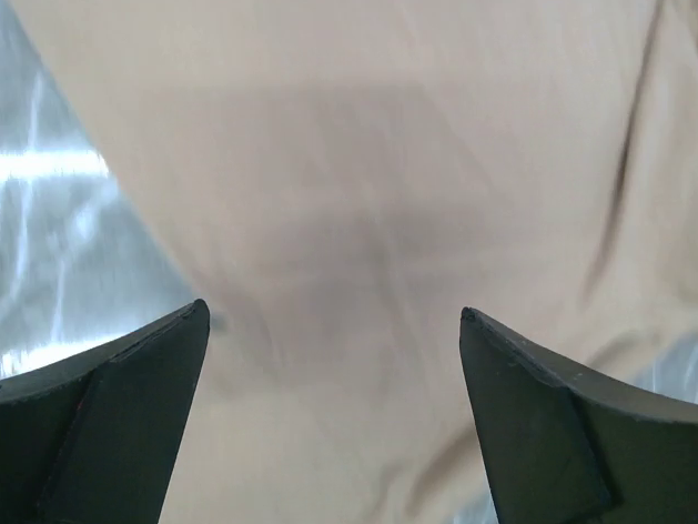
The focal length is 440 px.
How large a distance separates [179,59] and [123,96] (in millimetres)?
35

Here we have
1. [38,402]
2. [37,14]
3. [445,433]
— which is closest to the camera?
[38,402]

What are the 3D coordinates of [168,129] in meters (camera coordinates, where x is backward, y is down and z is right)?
(-0.234, -0.072, -0.098)

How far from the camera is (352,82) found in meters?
0.26

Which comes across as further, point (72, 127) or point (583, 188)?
point (583, 188)

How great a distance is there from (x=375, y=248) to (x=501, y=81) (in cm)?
13.8

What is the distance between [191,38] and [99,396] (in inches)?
8.26

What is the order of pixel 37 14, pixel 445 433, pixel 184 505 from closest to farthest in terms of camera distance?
pixel 37 14, pixel 184 505, pixel 445 433

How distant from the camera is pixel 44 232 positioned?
224mm

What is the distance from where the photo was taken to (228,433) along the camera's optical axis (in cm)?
26.4

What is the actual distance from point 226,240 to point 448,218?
14.2cm

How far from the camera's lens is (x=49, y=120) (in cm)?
21.9

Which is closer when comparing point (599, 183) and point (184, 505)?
point (184, 505)

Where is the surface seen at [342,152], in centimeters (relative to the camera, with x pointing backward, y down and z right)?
(-26.1, -6.6, -0.4)

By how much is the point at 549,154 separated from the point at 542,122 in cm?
2.3

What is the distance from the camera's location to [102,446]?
0.09 meters

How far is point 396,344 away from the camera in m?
0.29

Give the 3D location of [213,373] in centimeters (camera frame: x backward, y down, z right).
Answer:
(-25.7, 6.6, -8.1)

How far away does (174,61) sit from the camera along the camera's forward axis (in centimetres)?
23.1

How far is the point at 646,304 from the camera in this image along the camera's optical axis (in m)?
0.34

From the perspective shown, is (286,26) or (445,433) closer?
(286,26)

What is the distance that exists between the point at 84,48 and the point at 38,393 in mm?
212

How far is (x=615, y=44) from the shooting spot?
305 millimetres
